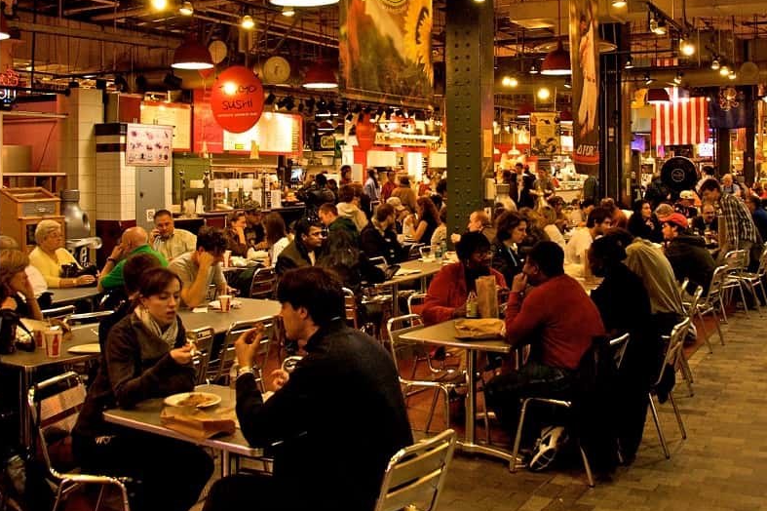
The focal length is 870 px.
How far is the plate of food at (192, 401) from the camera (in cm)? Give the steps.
Edge pixels: (165, 398), (220, 402)
True size ≈ 22.7 cm
Apparent size = √((220 − 165)² + (402 − 398)²) = 55 px
Depth = focal length × true size / apparent size = 870 × 22.7 / 55 = 359.1 cm
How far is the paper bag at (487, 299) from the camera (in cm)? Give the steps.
Edge pixels: (487, 275), (489, 318)
True size ≈ 29.1 cm
Apparent size = √((489 − 487)² + (318 − 275)²) = 43 px
Depth = focal length × true size / apparent size = 870 × 29.1 / 43 = 588.8 cm
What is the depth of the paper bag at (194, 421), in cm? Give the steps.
Edge pixels: (161, 422), (236, 421)
True size ≈ 29.1 cm
Apparent size = √((236 − 161)² + (422 − 421)²) = 75 px
Depth = focal length × true size / apparent size = 870 × 29.1 / 75 = 337.6 cm
